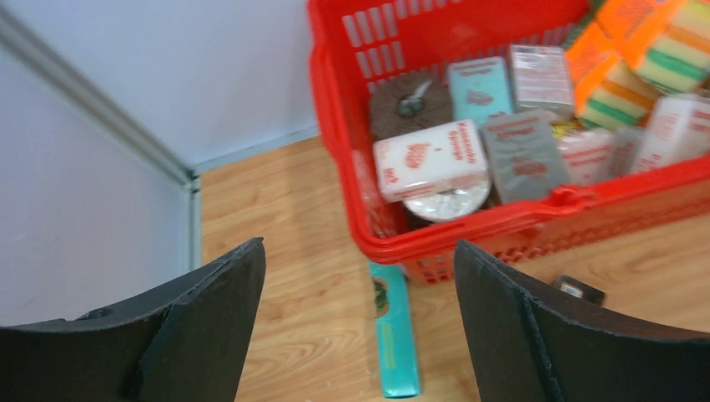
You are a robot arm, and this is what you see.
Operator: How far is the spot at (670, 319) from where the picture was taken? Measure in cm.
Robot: Somewhere near 39.7 centimeters.
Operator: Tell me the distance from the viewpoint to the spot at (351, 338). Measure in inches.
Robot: Close to 18.0 inches.
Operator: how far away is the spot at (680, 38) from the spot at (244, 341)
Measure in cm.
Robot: Approximately 46.9 centimeters.
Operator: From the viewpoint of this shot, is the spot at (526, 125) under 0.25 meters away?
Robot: No.
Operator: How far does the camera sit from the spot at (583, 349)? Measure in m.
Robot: Depth: 0.062 meters.
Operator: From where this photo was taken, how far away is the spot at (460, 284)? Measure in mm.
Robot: Around 137 millimeters.
